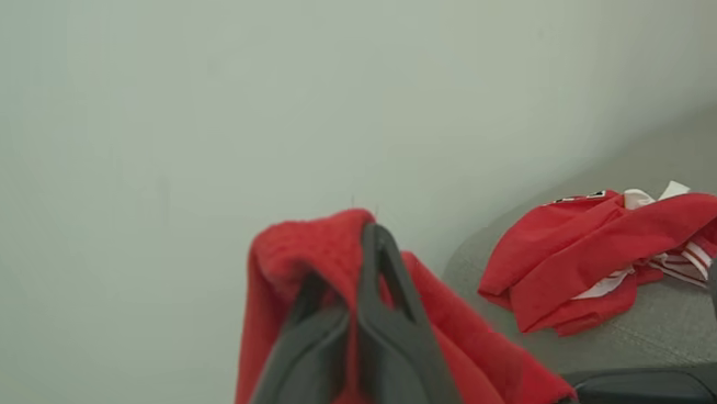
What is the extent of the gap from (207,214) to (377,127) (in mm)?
264

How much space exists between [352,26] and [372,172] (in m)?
0.195

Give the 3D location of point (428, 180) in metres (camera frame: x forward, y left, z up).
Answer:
(0.818, -0.107, 0.032)

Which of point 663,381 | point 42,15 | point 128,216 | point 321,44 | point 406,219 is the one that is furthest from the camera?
point 406,219

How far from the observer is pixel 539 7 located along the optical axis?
879 millimetres

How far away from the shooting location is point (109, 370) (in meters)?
0.585

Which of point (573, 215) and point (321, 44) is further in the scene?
point (321, 44)

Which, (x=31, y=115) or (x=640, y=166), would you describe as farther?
(x=640, y=166)

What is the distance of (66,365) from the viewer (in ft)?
1.831

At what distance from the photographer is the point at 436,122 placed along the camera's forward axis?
31.73 inches

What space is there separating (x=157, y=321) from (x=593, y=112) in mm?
859

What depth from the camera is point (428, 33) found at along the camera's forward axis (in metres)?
0.758

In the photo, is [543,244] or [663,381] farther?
[543,244]

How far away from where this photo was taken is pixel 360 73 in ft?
2.321

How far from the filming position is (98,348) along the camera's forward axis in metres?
0.576

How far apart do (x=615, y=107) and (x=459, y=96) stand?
1.413 ft

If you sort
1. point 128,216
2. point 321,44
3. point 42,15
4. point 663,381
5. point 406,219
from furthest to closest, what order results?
point 406,219 > point 321,44 > point 128,216 > point 42,15 > point 663,381

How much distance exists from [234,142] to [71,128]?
172 mm

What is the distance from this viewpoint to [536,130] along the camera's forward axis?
942mm

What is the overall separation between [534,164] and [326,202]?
43.6 centimetres

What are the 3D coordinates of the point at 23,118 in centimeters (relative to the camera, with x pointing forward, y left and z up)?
(49.7, 31.6, 8.0)

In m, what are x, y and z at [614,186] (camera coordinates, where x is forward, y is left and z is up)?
(0.777, -0.372, 0.023)

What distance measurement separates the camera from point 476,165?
0.873 meters
